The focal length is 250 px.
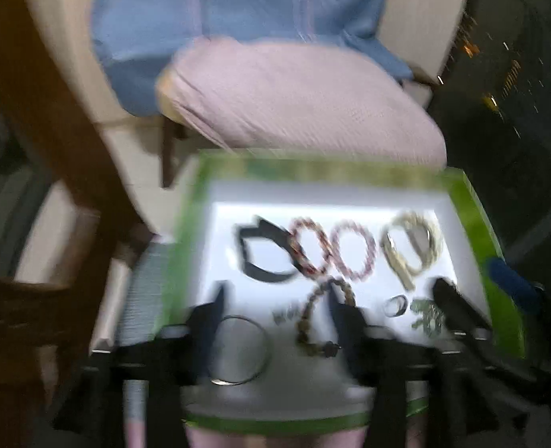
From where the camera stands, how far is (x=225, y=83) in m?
0.248

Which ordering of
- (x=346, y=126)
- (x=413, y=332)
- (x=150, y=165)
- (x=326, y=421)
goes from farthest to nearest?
(x=150, y=165), (x=346, y=126), (x=413, y=332), (x=326, y=421)

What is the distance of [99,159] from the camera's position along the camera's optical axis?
0.128 meters

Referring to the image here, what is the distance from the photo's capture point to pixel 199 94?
0.234 meters

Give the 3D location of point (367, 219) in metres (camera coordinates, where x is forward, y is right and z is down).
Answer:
(0.238, 0.094, -0.004)

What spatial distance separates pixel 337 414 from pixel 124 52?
2.742 ft

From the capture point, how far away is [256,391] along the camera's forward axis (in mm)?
154

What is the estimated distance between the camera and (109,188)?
0.140 meters

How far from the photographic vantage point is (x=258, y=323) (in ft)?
0.611

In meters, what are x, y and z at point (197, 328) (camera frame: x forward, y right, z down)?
(0.085, -0.030, 0.040)

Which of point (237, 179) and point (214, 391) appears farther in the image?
point (237, 179)

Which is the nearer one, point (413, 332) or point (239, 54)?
point (413, 332)

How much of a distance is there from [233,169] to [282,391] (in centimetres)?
19.1

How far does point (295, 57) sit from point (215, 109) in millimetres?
198

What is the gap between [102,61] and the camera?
446 millimetres

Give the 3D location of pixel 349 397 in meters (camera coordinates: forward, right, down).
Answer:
(0.153, 0.059, 0.138)

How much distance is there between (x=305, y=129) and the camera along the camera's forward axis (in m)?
0.220

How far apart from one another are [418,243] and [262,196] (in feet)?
0.532

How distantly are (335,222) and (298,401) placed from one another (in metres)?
0.168

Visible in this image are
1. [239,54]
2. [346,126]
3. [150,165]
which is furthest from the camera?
[150,165]

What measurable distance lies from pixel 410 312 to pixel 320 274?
0.315 ft

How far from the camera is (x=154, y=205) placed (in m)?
0.772
